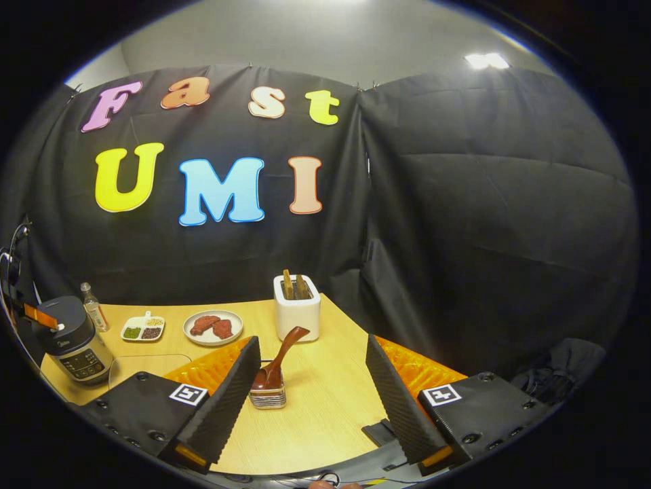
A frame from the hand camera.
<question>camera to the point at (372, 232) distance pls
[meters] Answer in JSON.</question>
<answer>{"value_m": 1.197}</answer>
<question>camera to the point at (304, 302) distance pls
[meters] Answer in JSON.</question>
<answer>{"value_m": 0.567}</answer>
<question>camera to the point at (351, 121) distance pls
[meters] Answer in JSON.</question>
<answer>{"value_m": 1.173}</answer>
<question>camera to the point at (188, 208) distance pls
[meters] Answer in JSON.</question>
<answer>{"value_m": 0.791}</answer>
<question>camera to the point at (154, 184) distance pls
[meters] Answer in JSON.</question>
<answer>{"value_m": 0.677}</answer>
